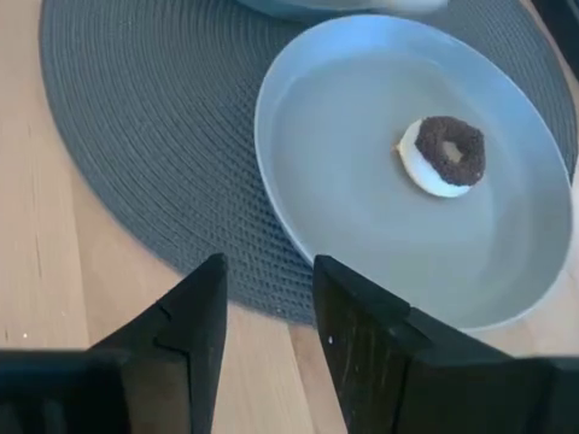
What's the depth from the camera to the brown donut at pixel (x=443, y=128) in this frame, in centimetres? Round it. Maybe 23 centimetres.
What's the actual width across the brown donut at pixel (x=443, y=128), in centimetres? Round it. I'd put it at 4 centimetres.
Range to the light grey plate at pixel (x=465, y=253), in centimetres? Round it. It's about 22 centimetres away.
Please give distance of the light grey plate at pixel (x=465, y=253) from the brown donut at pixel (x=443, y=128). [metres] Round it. Around 0.07 metres, point to point.
